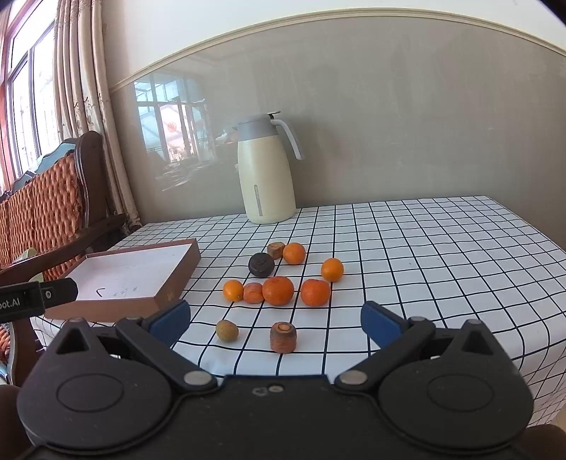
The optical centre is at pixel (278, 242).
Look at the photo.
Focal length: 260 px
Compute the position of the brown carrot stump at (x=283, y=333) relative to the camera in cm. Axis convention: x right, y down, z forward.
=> 0.7, 9.8, 26.6
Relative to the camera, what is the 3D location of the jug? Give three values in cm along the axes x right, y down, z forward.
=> -3.0, -16.4, 61.9
